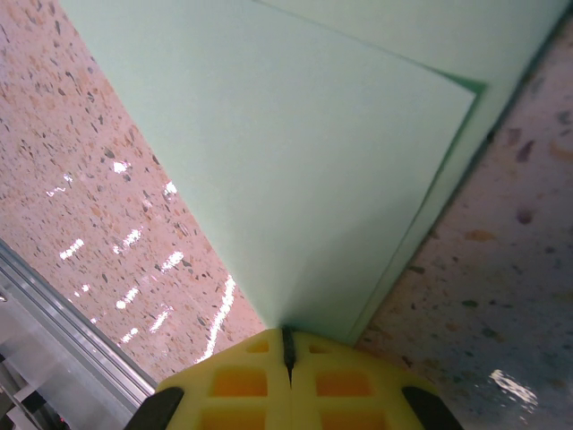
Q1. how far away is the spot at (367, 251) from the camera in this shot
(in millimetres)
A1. about 64 mm

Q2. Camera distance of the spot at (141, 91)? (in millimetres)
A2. about 76 mm

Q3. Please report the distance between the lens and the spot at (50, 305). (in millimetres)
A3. about 232 mm

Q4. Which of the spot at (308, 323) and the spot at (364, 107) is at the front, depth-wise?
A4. the spot at (364, 107)

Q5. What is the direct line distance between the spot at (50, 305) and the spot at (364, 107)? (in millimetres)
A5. about 259 mm

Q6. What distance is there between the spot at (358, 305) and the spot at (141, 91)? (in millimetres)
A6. about 66 mm

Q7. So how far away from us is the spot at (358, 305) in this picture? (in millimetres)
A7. about 72 mm

